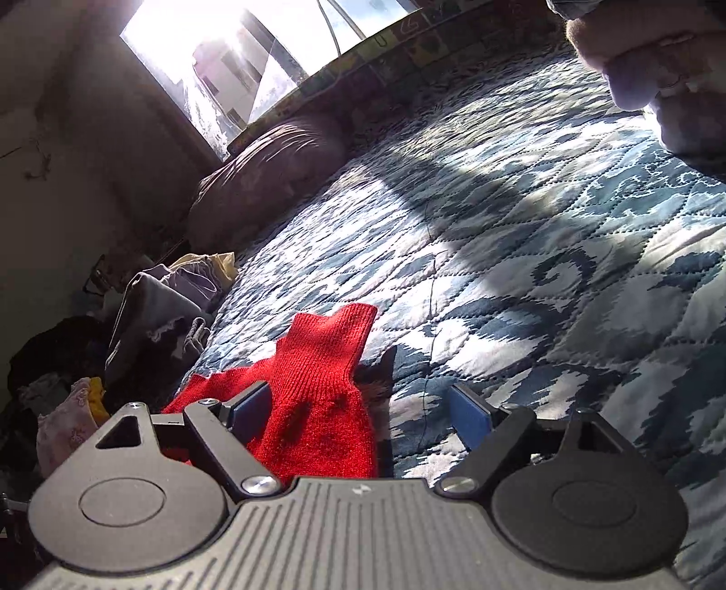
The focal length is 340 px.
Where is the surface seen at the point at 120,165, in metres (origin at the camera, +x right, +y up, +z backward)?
(-1.569, 0.928, -1.671)

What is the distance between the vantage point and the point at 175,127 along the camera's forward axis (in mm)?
1523

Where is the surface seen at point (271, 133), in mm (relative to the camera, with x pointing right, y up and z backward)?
(-357, 708, -1226)

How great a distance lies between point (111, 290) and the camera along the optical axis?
131.0 cm

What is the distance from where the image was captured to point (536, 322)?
152mm

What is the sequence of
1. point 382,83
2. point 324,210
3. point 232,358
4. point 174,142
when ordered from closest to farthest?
point 232,358
point 324,210
point 382,83
point 174,142

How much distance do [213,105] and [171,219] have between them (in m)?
0.794

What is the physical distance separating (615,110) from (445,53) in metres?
1.275

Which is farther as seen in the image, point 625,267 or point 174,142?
point 174,142

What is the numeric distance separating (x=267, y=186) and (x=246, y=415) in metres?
1.118

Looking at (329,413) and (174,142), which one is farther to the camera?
(174,142)

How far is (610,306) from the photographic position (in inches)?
4.97

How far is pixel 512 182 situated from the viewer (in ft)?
0.891

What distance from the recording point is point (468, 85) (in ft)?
3.284

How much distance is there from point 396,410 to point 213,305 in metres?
0.597

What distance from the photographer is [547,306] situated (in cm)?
15.5

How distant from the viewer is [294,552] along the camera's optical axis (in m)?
0.040

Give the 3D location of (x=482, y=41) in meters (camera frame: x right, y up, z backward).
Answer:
(0.544, 1.173, -1.078)

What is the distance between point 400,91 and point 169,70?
130.6cm

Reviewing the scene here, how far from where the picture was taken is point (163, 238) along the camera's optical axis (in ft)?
6.297

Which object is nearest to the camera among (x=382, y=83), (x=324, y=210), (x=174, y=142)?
(x=324, y=210)

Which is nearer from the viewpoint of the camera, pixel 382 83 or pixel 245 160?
pixel 245 160

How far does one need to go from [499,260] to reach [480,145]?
0.291 meters
